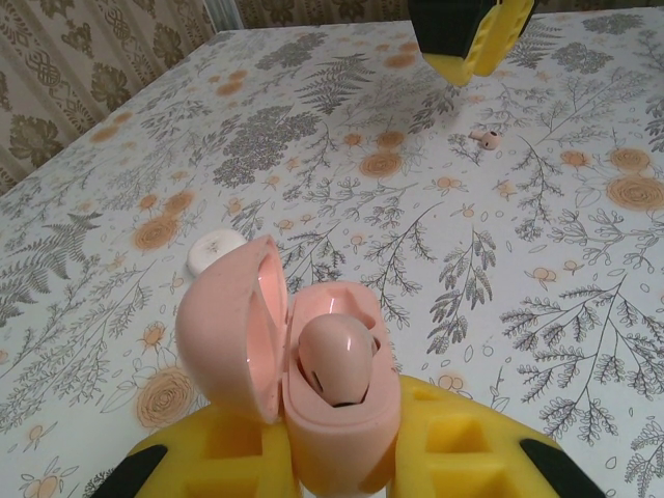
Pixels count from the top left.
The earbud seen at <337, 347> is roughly 1.2 cm across.
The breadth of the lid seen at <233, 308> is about 2.0 cm.
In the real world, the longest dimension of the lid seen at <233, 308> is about 3.0 cm.
